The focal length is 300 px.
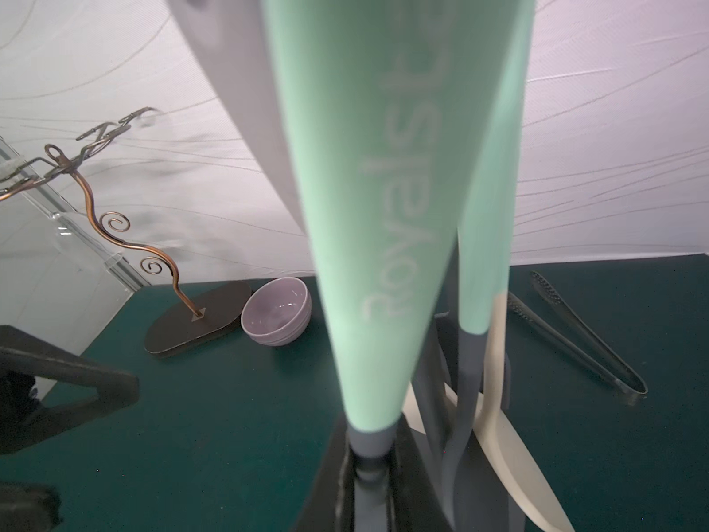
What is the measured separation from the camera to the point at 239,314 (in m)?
0.580

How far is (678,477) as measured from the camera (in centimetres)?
27.2

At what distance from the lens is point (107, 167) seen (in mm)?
557

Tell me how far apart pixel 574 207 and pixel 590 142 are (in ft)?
0.292

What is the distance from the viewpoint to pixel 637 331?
369 millimetres

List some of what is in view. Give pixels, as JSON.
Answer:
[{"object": "lilac bowl", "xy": [277, 318]}, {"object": "spatula", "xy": [372, 239]}, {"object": "brown scrolled-wire tree stand", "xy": [196, 322]}]

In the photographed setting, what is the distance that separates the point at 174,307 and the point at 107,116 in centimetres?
34.4

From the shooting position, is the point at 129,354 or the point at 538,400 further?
the point at 129,354

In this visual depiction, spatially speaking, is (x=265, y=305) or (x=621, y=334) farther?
(x=265, y=305)

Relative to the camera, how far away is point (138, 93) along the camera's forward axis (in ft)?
1.464

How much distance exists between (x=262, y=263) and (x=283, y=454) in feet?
1.163

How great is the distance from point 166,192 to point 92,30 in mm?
229

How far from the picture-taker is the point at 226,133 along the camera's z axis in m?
0.459

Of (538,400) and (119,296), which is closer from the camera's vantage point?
(538,400)

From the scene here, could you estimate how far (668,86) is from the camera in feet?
0.985

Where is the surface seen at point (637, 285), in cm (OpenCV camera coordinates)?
(40.6, 2.6, 41.0)

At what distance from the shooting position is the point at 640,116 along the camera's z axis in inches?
12.74

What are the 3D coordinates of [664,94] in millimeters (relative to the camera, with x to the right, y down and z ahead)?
(338, -174, 305)
